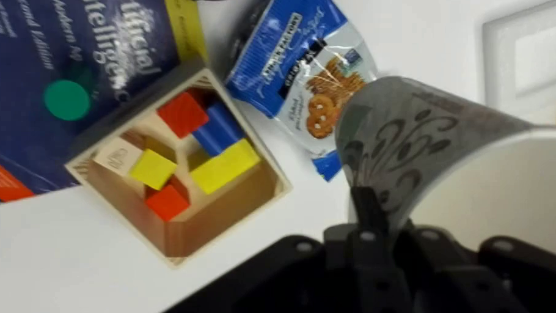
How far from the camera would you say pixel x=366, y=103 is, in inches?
8.5 in.
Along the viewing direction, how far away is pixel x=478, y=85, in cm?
52.3 cm.
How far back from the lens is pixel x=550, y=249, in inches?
6.9 in.
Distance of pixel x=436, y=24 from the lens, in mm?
478 mm.
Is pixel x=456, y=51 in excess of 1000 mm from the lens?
No.
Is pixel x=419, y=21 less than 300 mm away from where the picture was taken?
No.
